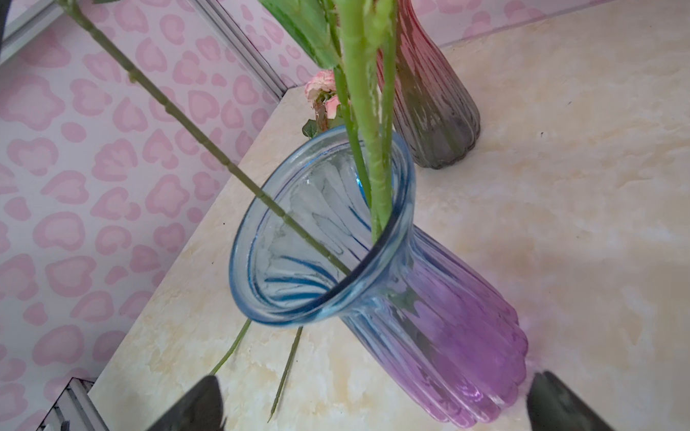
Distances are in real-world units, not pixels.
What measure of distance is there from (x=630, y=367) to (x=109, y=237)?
832 mm

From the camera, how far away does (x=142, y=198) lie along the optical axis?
2.488 feet

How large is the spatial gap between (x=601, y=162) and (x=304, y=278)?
307mm

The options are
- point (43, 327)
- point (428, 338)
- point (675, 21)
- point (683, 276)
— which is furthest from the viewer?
point (43, 327)

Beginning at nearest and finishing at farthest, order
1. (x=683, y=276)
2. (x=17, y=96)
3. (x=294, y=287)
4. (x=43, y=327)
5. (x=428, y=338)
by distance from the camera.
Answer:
(x=294, y=287) < (x=428, y=338) < (x=683, y=276) < (x=17, y=96) < (x=43, y=327)

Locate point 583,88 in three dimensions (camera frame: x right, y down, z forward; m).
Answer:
(0.274, -0.137, 0.362)

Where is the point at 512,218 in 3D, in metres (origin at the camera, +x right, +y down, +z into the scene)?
(0.172, 0.002, 0.335)

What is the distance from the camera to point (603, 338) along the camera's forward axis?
9.56 inches

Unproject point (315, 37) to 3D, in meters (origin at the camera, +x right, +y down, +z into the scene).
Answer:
(-0.012, -0.071, 0.143)

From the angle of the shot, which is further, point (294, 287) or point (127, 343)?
point (127, 343)

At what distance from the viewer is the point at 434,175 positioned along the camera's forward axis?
428mm

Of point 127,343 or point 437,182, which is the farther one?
point 127,343

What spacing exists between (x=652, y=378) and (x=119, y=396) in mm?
683

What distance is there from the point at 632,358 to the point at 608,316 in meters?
0.03

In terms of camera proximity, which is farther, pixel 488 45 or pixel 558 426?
pixel 488 45

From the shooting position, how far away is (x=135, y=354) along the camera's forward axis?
622 mm

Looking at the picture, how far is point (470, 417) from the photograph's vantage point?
9.54 inches

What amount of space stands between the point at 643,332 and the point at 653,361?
1.8 centimetres

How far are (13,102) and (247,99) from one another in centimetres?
42.8

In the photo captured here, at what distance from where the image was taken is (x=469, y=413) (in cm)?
23.6

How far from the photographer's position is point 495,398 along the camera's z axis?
23.3cm

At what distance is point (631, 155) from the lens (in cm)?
29.4

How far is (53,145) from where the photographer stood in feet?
2.15
